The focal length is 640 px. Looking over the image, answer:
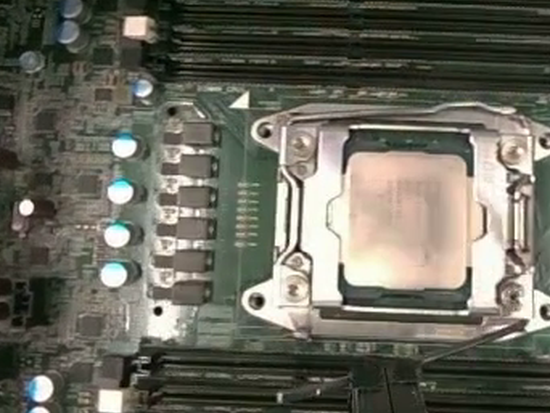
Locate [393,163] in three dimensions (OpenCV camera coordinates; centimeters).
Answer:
(3.8, -1.4, 20.2)

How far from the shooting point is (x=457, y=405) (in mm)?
201

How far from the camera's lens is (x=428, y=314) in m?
0.20

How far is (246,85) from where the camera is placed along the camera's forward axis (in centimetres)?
21.6

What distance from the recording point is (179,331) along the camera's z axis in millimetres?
215

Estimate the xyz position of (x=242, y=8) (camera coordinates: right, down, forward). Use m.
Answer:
(-0.011, -0.067, 0.214)

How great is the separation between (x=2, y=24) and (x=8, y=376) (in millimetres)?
118

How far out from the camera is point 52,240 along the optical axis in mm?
221

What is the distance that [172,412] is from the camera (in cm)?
21.1

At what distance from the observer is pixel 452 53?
206 millimetres

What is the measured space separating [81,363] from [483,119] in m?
0.15

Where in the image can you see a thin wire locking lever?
(447,354)

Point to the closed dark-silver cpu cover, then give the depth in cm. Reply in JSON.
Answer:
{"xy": [523, 214], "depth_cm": 19.9}

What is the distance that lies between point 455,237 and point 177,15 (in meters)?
0.12

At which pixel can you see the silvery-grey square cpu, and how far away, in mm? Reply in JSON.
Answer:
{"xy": [404, 224], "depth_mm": 200}

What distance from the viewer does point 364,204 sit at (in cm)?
20.3

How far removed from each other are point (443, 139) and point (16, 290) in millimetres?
143
